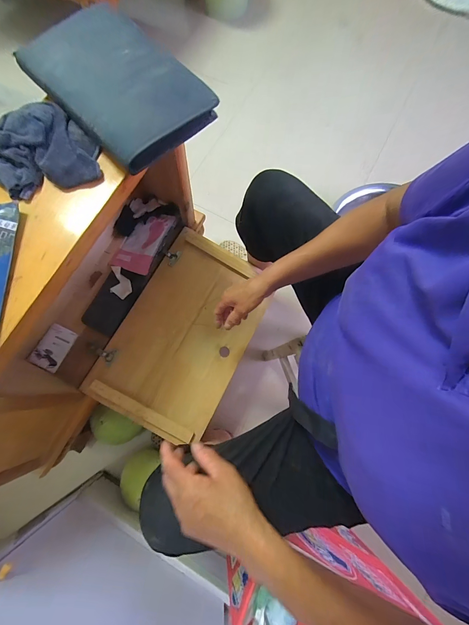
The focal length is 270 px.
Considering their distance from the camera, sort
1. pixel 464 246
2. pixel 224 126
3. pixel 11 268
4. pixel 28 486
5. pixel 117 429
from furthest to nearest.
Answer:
pixel 224 126 → pixel 28 486 → pixel 117 429 → pixel 11 268 → pixel 464 246

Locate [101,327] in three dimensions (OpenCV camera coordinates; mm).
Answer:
(-324, 34, 623)

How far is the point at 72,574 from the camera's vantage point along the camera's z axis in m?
0.45

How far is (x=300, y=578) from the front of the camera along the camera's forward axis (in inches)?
9.94

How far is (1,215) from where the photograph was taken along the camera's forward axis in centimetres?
32.7

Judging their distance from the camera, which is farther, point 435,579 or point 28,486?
point 28,486

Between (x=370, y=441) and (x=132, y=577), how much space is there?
588 mm

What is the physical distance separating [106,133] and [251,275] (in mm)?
450

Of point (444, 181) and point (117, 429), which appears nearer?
point (444, 181)

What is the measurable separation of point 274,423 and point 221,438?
1.080ft

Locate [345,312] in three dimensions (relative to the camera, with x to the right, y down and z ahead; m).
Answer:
(0.115, -0.001, 0.297)

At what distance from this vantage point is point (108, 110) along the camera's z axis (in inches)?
13.49

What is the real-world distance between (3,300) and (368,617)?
49.0 centimetres

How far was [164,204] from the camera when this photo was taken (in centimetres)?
69.4

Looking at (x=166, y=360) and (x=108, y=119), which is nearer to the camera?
(x=108, y=119)

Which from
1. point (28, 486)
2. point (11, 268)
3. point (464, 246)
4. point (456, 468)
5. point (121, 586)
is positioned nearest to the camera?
point (456, 468)

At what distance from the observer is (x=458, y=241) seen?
0.681 ft

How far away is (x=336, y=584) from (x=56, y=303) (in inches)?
26.76

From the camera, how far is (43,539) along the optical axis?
463mm

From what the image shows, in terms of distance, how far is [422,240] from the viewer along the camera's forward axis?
233 mm

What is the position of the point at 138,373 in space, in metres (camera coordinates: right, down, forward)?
(-0.228, 0.140, 0.616)

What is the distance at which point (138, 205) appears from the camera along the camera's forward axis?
689 millimetres

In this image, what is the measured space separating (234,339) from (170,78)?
0.51m
